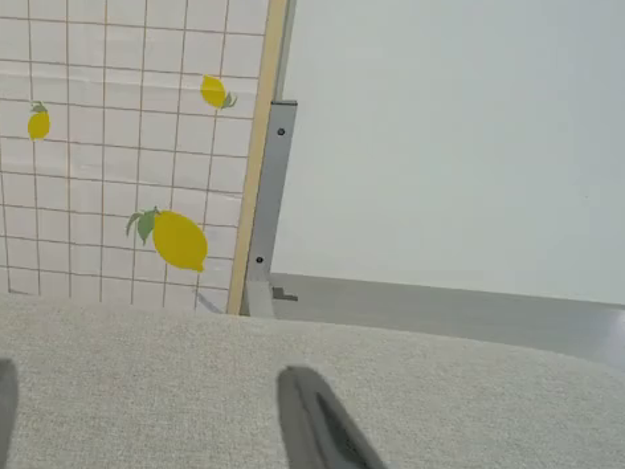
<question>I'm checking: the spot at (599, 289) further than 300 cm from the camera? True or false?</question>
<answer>false</answer>
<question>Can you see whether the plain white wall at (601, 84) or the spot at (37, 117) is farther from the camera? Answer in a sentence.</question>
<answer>Of the two, the plain white wall at (601, 84) and the spot at (37, 117), the farther is the plain white wall at (601, 84).</answer>
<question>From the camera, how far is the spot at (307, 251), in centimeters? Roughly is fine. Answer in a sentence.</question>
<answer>The z-distance from the camera to the spot at (307, 251) is 116 cm.</answer>
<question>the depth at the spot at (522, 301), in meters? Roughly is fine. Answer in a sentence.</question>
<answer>Seen from the camera, the spot at (522, 301) lies at a depth of 1.26 m.</answer>
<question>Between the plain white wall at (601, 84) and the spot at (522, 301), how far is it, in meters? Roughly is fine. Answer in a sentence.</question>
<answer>Going straight from the spot at (522, 301) to the plain white wall at (601, 84) covers 0.37 m.</answer>
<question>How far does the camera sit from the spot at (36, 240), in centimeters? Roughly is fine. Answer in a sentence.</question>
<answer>The z-distance from the camera to the spot at (36, 240) is 90 cm.</answer>
